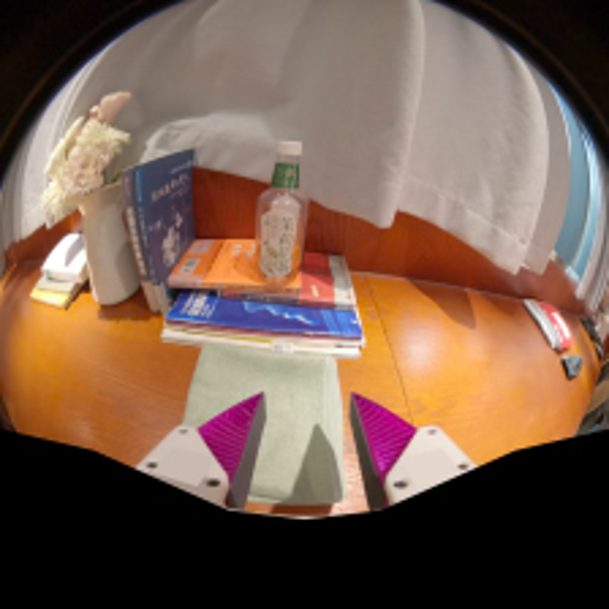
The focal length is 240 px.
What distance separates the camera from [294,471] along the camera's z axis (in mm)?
200

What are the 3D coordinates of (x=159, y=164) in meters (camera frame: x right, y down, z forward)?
(-0.193, -0.184, 0.227)

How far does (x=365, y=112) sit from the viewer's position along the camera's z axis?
0.717ft

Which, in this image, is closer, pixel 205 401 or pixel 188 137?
pixel 205 401

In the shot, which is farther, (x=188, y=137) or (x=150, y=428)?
(x=188, y=137)

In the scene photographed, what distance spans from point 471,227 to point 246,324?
416mm

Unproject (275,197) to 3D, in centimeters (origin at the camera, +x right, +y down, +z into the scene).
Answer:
(-3.6, -13.1, 27.1)

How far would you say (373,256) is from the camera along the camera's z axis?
491 millimetres

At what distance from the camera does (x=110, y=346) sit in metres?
0.27

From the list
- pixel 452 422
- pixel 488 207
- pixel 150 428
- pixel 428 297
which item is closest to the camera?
pixel 150 428

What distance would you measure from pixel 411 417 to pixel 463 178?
40.7 cm

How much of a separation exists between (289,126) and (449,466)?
44.6 cm

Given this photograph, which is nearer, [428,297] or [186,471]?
[186,471]

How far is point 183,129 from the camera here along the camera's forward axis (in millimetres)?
290

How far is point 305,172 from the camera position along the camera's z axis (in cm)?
33.3

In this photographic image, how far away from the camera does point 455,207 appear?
1.146 ft

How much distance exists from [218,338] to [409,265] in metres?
0.43

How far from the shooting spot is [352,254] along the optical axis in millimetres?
487

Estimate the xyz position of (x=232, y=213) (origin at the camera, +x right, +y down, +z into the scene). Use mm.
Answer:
(-138, -171, 414)

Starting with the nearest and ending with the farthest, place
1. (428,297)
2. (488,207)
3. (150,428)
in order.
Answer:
(150,428)
(488,207)
(428,297)

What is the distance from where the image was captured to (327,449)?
222mm

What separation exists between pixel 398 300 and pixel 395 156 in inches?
11.53

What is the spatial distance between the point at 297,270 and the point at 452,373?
11.99 inches
